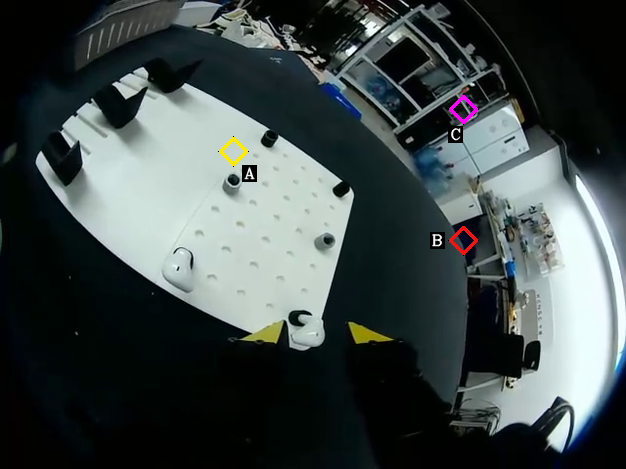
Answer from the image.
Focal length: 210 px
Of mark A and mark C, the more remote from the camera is mark C.
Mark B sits 2.263 metres from the camera.
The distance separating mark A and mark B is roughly 2.929 metres.
